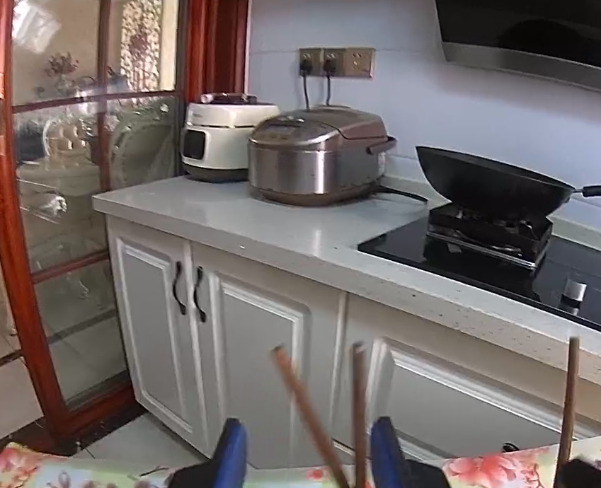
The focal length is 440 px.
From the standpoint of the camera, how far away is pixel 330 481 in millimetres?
362

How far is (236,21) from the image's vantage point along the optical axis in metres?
1.37

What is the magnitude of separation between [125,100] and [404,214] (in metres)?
0.94

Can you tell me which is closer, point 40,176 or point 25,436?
point 40,176

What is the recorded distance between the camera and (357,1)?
3.744 ft

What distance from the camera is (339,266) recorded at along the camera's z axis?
0.65 meters

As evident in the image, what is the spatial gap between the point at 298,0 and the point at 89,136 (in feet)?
2.52

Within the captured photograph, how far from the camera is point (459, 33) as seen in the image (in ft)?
2.87

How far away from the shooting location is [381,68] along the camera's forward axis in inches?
45.27

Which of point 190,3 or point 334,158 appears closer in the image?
point 334,158

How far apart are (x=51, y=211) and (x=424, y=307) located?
109.0 centimetres

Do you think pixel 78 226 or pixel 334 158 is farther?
pixel 78 226

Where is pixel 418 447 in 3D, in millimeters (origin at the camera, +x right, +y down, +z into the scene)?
(199, 335, 655)

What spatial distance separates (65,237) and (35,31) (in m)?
0.64

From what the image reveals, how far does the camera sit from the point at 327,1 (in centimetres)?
119.8

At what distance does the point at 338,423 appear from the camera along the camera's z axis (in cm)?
75.9

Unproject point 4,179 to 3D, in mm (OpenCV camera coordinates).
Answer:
(-772, -207, 957)

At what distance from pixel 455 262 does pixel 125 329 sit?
0.96 metres

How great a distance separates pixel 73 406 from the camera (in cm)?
128.5

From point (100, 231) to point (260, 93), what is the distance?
0.70m

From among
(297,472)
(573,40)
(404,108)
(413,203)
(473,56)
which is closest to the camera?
(297,472)

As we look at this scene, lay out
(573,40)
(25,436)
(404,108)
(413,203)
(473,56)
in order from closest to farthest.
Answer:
(573,40) → (473,56) → (413,203) → (404,108) → (25,436)

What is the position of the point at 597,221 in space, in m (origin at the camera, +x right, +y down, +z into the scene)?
(0.708, -0.086, 0.879)
